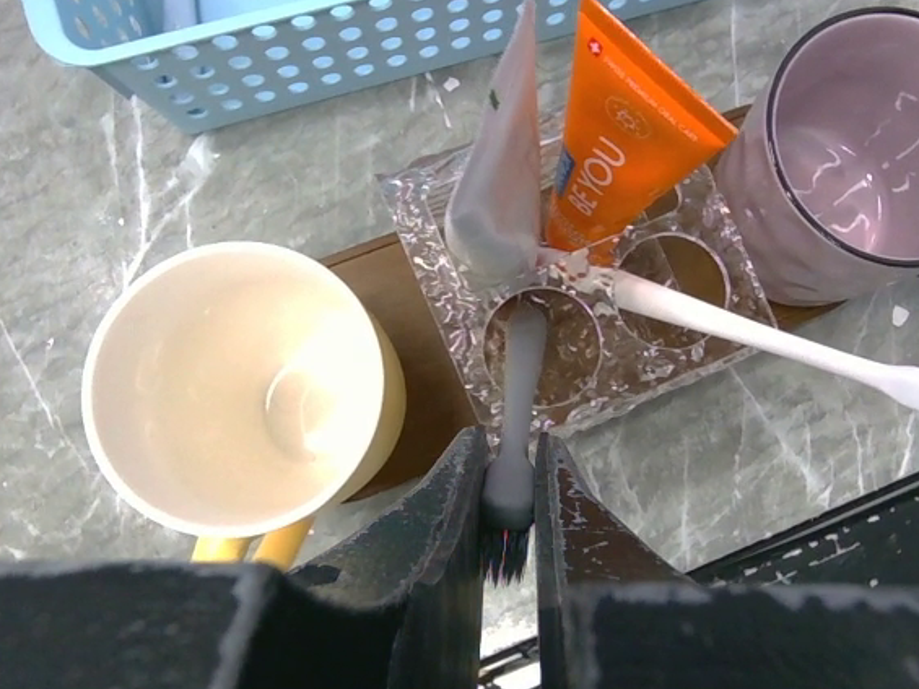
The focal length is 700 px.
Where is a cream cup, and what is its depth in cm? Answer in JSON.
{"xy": [241, 387], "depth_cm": 25.9}
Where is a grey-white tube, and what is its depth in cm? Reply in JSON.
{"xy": [501, 158], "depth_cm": 15.5}
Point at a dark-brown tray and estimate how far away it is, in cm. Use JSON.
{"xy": [402, 320], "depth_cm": 29.7}
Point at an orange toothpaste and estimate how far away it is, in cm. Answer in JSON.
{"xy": [615, 135], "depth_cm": 18.9}
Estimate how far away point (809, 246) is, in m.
0.232
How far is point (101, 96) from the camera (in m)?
0.322
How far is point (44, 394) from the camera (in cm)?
30.9
